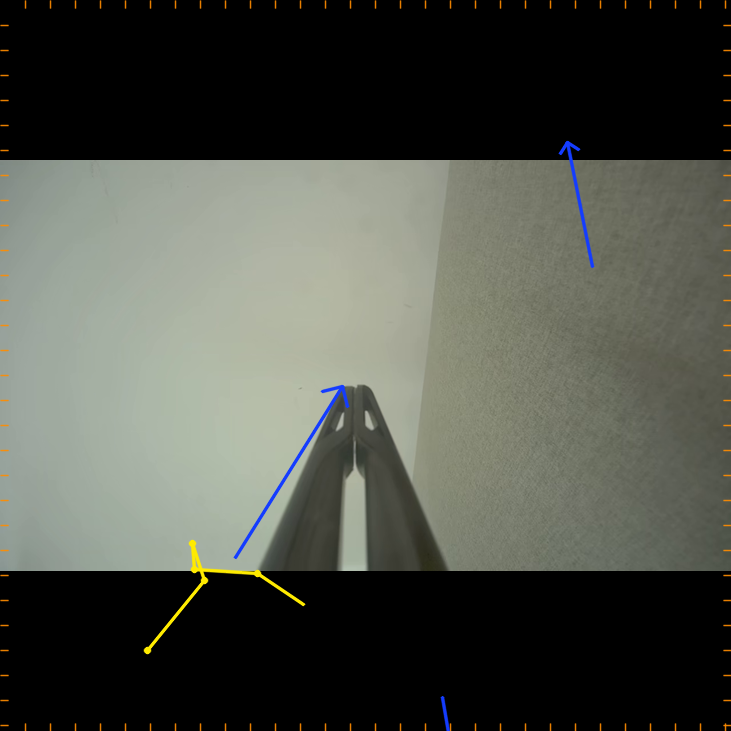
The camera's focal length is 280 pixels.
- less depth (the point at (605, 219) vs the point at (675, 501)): the point at (675, 501)
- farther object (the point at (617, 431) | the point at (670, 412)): the point at (617, 431)
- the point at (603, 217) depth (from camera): 131mm
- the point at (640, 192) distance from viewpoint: 113mm
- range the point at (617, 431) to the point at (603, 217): 105mm
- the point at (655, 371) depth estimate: 115mm
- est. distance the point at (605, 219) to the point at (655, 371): 77mm
